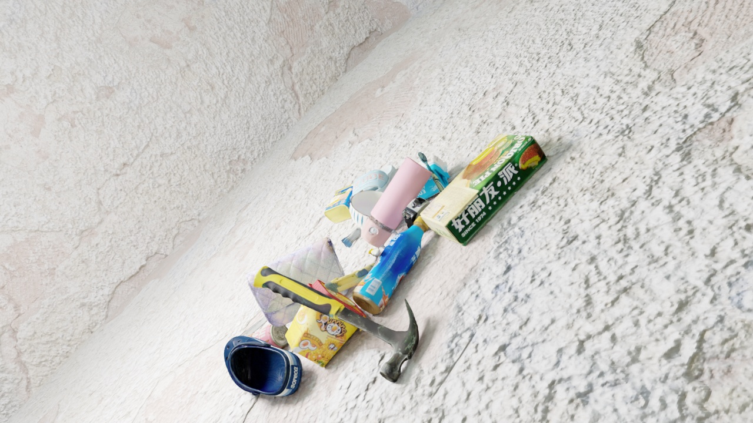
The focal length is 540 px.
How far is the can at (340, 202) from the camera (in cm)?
149.7
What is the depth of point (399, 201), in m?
1.116
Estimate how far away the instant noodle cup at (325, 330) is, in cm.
100.8
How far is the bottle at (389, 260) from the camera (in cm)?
104.0
